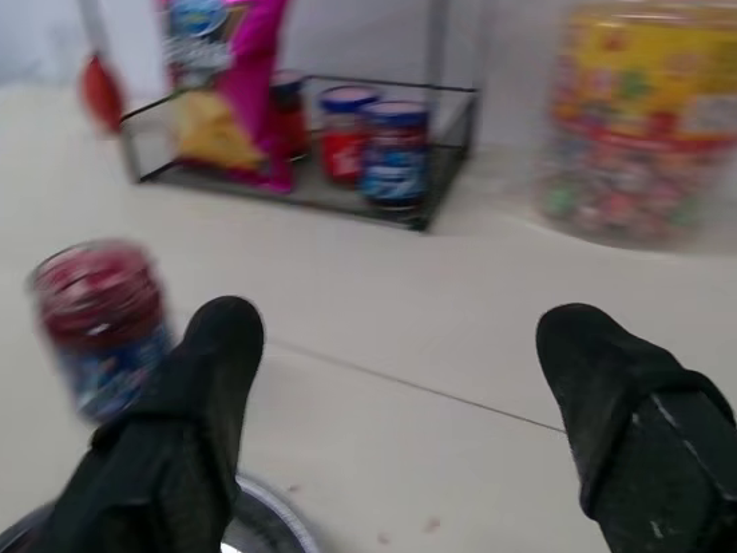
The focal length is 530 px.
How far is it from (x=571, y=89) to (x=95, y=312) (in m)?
0.366

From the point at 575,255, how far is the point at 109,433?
0.408 m

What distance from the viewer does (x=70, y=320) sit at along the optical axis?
23.2 cm

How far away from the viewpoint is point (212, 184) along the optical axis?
521 mm

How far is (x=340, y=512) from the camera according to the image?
0.744 feet

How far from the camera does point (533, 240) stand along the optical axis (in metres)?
0.439

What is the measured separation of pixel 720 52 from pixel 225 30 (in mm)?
366

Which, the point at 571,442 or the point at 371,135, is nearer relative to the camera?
the point at 571,442

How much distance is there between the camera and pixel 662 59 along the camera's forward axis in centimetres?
36.0

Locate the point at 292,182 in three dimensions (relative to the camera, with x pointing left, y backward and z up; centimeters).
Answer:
(7.4, -50.7, 9.0)

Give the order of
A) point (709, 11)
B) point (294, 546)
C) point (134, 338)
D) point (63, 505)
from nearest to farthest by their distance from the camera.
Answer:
point (63, 505), point (294, 546), point (134, 338), point (709, 11)

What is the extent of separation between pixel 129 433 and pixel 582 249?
417mm

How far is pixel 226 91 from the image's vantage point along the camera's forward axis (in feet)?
1.505

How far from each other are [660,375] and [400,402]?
8.94 inches

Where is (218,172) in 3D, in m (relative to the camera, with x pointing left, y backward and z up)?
(0.154, -0.536, 0.107)

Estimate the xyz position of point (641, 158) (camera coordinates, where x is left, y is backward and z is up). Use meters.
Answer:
(-0.200, -0.393, 0.087)

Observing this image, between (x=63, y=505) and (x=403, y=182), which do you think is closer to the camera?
(x=63, y=505)

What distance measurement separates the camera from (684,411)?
0.066m

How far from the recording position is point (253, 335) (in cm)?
10.1

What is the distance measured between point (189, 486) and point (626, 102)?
0.405m

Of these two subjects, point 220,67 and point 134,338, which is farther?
point 220,67

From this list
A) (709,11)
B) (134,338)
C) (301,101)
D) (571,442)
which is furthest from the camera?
(301,101)

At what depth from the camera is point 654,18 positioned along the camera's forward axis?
0.352 m
